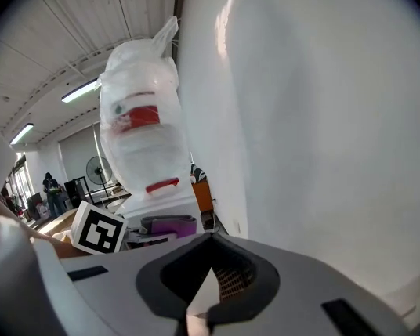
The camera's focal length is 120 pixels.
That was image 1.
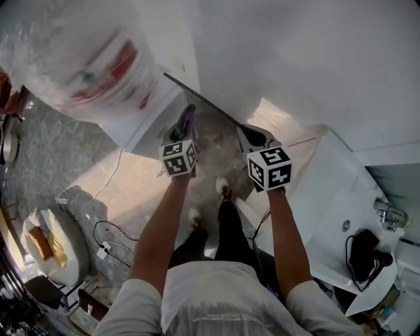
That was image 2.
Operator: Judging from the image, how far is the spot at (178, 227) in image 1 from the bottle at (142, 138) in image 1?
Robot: I'd say 248 millimeters.
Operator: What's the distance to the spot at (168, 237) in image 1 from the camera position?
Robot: Roughly 209 millimeters from the viewpoint.
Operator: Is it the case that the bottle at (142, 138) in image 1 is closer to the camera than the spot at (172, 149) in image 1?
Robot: Yep.
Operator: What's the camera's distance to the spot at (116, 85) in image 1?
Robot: Roughly 255 millimeters.
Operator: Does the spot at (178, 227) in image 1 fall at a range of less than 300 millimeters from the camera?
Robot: Yep.
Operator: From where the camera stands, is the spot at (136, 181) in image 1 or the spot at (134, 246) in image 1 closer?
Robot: The spot at (134, 246) in image 1 is closest.
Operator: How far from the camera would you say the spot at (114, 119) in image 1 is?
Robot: Roughly 276 millimeters from the viewpoint.
